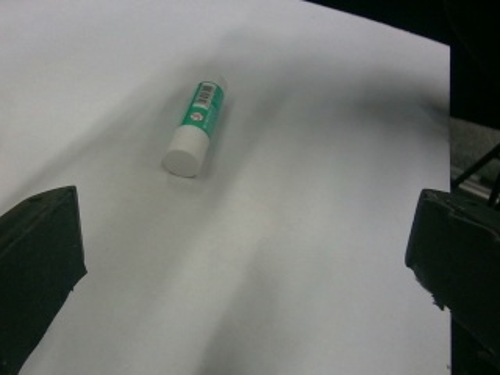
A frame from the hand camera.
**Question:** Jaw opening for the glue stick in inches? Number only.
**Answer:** 0.9

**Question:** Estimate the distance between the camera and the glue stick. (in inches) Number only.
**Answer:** 9.1

